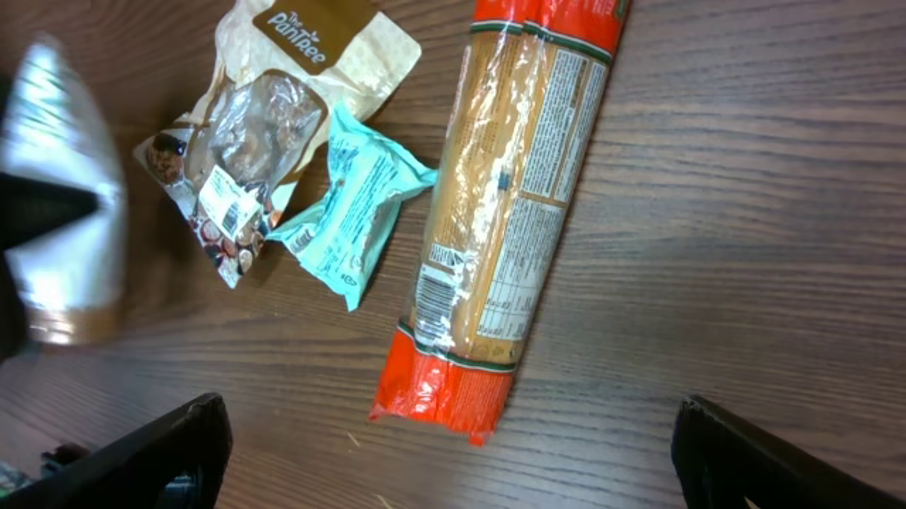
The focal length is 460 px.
From the fingertips, the distance to the green packet comes to 9.3 in.
The straight-line distance between the gripper tips and the white barcode label at column 435, row 289 is 6.6 in.
